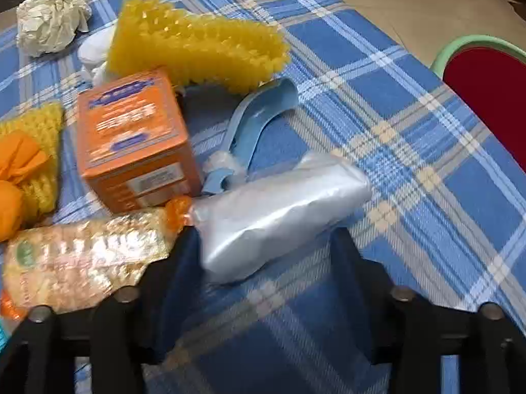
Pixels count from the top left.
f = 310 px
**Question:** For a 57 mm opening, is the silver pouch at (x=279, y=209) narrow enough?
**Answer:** yep

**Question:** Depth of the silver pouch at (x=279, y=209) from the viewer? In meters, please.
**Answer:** around 0.110 m

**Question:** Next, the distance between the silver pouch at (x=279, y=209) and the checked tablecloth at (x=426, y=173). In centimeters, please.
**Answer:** around 9.5 cm

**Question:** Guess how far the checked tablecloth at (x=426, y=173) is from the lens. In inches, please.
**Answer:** around 6.2 in

